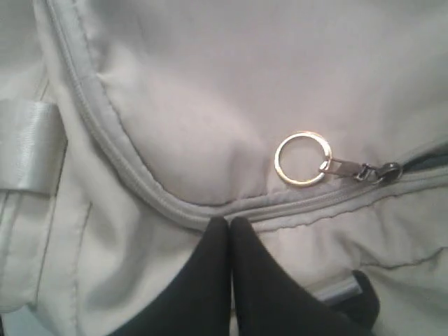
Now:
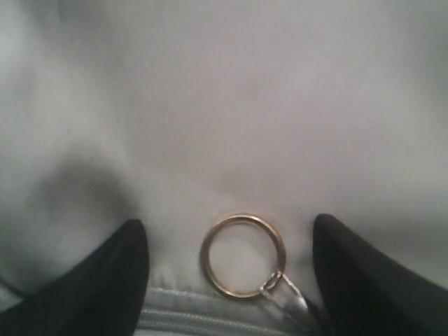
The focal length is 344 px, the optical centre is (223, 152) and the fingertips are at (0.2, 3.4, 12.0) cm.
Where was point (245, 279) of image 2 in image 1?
[308, 171]
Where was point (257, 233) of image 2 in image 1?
[307, 143]
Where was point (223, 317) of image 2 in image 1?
[304, 198]
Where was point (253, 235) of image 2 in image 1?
[304, 146]
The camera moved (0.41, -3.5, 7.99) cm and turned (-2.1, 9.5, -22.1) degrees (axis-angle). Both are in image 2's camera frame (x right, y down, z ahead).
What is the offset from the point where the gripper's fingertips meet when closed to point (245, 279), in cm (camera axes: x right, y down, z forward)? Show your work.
Match in image 1: (308, 171)
Lens distortion: small
Corrected for the turn = (308, 171) rotated by (2.1, -9.5, 22.1) degrees = (240, 177)
Parallax in y = 177 - 279 = -102 px
Pixels from centre = 177 - 152 = 25 px
Depth = (focal length * move down - pixels from centre * move ahead) / parallax = (344 * (-3.5) - 25 * 7.99) / (-102) = (-1204 - 199.75) / (-102) = -1403.75 / (-102) = 13.8 cm
Right of the camera = (x - centre x) * depth / focal length = (245 - 223) * 13.8 / 344 = 0.9 cm
Down from the camera = (y - centre y) * depth / focal length = (279 - 152) * 13.8 / 344 = 5.1 cm
From the fingertips = (right, down, depth) - fingertips = (0.9, 5.1, 13.8) - (0.2, 3.4, 12.0) = (0.7, 1.7, 1.8) cm
Would the fingertips close on that exact spot? no
